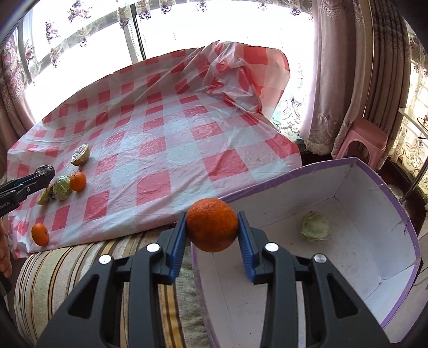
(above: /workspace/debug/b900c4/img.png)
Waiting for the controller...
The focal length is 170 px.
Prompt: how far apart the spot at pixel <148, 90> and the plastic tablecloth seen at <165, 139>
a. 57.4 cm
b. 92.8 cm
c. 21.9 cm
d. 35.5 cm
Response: d

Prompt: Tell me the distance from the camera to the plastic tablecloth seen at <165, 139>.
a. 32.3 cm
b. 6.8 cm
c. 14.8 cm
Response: a

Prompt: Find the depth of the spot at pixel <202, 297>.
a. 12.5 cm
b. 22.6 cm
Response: a

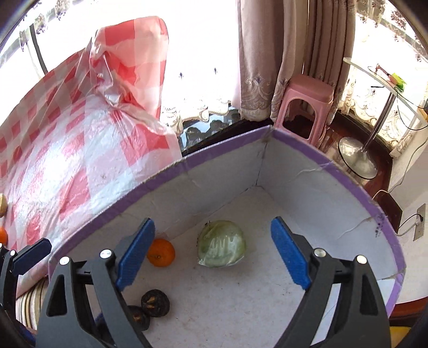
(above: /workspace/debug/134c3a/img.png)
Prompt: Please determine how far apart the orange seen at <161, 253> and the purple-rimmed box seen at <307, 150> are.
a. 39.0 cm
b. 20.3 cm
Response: b

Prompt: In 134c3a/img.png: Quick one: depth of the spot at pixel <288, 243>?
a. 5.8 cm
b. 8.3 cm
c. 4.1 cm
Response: b

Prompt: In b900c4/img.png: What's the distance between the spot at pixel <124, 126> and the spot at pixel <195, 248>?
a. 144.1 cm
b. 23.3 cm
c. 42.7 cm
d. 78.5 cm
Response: c

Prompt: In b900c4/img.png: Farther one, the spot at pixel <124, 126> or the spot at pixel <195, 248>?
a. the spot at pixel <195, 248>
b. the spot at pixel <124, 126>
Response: b

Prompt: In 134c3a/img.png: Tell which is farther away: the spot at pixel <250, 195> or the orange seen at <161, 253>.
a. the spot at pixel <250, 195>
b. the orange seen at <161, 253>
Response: a

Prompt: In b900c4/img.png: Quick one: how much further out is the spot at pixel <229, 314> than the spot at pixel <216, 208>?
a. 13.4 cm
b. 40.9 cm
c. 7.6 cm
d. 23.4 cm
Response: c

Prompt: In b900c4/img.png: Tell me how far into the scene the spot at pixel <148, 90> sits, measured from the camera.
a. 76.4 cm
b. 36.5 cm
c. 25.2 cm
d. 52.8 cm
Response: d

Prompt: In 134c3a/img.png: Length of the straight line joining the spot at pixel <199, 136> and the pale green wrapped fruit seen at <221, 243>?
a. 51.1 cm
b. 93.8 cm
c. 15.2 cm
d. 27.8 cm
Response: b

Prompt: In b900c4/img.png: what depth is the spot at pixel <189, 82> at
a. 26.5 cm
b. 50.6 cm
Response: b

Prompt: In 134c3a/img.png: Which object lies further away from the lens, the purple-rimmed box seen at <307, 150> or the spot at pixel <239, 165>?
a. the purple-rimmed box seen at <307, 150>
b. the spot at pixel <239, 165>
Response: b

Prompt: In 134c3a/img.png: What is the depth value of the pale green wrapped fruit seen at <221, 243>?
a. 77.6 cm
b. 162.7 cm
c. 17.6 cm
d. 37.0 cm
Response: c

